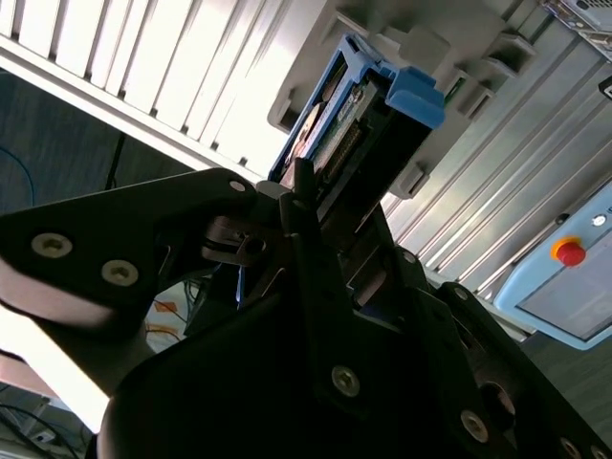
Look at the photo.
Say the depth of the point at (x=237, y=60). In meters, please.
The point at (x=237, y=60) is at a depth of 0.41 meters.
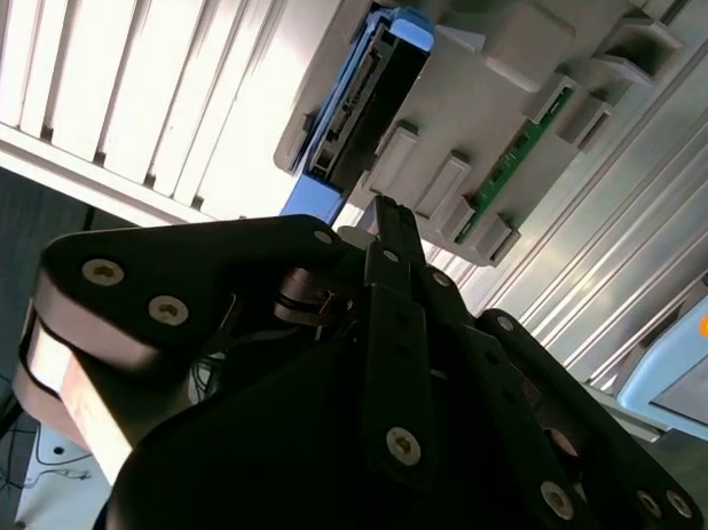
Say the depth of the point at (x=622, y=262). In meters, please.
The point at (x=622, y=262) is at a depth of 0.41 meters.
